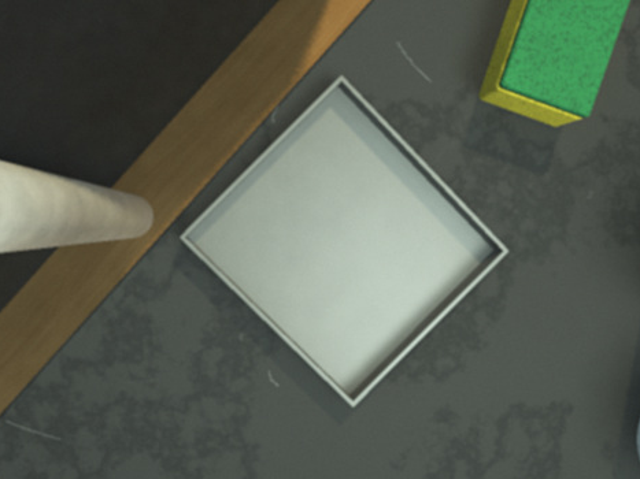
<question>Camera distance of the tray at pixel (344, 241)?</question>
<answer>Depth: 14.3 inches.</answer>
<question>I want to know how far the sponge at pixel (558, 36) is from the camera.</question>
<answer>13.5 inches or so.</answer>
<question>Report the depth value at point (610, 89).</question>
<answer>15.2 inches from the camera.</answer>
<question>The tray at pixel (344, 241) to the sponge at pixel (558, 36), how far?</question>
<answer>I'd say 6.6 inches.</answer>
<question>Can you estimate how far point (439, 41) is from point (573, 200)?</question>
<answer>About 5.2 inches, straight-line.</answer>
